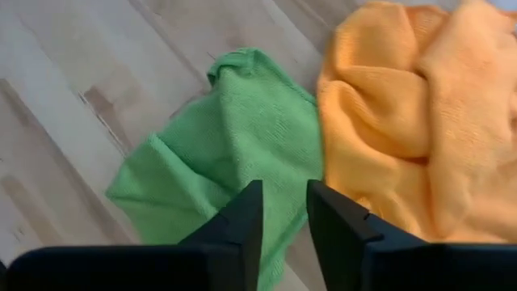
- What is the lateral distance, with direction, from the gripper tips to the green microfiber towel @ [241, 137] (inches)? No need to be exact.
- left: 1 inch
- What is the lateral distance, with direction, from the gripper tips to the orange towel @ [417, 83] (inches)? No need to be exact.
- right: 4 inches
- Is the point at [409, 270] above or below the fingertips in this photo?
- below
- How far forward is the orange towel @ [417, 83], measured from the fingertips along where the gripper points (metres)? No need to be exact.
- 0.08 metres
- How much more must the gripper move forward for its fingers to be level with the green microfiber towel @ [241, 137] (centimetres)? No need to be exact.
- 6 centimetres
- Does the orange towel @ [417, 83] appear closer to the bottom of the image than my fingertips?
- no
